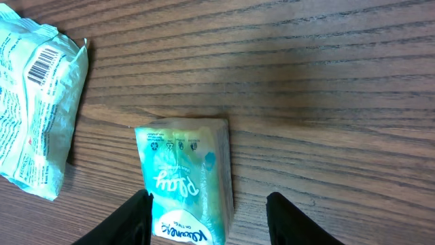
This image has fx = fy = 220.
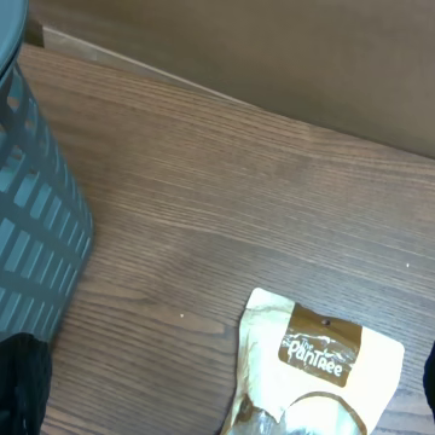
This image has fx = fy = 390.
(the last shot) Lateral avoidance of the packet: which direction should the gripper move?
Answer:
left
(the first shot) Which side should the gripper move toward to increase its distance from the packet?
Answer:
right
